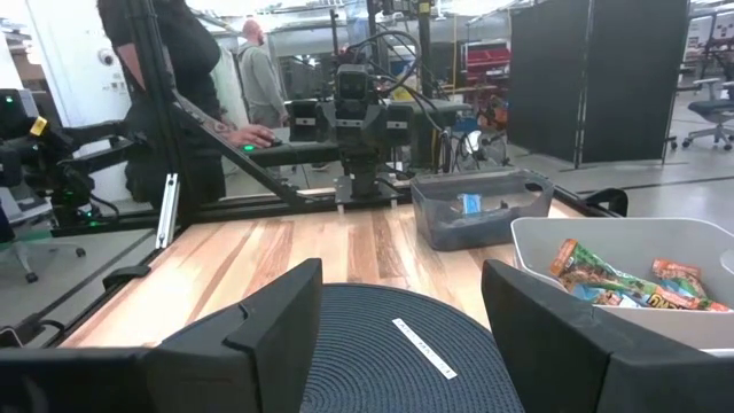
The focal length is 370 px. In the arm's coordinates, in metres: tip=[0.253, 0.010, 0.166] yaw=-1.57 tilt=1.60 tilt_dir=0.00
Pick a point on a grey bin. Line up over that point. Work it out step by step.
Grey bin: pixel (454, 231)
Going straight down, the gripper lands: below the image
Offset right in the image ≈ 0.107 m
Offset up in the image ≈ 0.396 m
Image right, in the arm's axes = (cos(yaw), sin(yaw)) = (cos(-1.57), sin(-1.57)) = (0.001, -1.000)
Image up, in the arm's axes = (-sin(yaw), cos(yaw)) = (1.000, 0.001)
Move = offset right * image right + offset up * image up = 0.107 * (0.001, -1.000) + 0.396 * (1.000, 0.001) = (0.396, -0.107) m
Target = tip + move = (0.253, 0.010) + (0.396, -0.107) = (0.649, -0.097) m
Length of the move = sqrt(0.396^2 + (-0.107)^2) = 0.410 m
Lined up before moving (within 0.02 m)? 0.410 >= 0.02, so no
